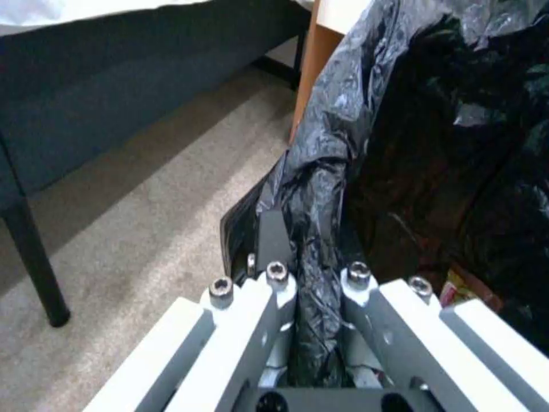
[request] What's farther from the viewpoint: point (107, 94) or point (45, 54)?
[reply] point (107, 94)
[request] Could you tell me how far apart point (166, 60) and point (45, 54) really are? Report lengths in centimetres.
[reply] 17.9
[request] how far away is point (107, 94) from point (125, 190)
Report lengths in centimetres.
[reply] 29.6
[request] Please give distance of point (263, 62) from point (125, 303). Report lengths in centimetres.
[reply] 93.4
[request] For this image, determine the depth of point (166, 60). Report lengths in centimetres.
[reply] 44.5
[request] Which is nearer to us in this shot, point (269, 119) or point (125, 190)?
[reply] point (125, 190)
